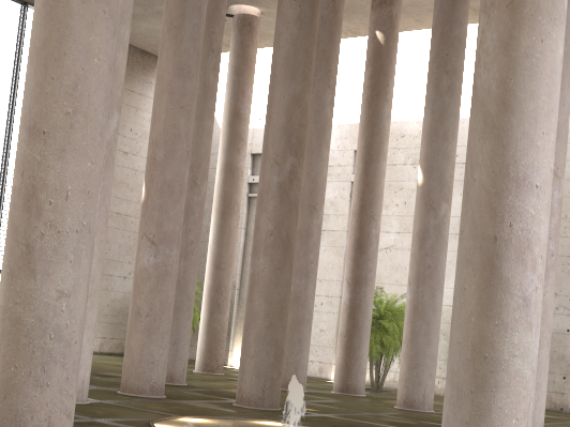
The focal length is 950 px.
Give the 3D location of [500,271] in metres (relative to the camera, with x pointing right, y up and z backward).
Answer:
(1.91, -0.52, -8.47)

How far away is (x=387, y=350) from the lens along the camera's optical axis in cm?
2620

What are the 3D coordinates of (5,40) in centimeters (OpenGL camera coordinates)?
(-831, 515, -2830)

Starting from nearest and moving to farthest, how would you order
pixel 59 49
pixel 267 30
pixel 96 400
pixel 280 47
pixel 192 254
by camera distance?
pixel 59 49 → pixel 96 400 → pixel 280 47 → pixel 192 254 → pixel 267 30

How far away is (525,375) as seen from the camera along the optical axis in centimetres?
843

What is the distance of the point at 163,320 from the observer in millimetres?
16985

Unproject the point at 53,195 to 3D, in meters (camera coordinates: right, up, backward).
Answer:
(-2.04, 0.16, -8.32)

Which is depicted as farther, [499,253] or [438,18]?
[438,18]

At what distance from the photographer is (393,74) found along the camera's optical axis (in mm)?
24576

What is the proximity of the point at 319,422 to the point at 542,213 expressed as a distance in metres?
7.88

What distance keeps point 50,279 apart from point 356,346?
16000mm

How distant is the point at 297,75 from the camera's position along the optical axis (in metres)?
17.4

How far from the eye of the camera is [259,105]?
33.1 metres

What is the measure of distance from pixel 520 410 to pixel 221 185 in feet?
62.6

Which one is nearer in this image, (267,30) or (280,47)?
(280,47)

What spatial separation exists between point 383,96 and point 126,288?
12.5 metres

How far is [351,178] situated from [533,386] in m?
22.1

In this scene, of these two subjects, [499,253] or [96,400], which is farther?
[96,400]

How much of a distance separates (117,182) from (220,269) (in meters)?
7.12

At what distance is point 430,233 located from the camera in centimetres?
2091

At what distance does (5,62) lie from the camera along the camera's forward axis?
2856 centimetres

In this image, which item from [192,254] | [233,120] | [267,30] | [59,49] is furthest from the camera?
[267,30]

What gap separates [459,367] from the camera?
28.0ft
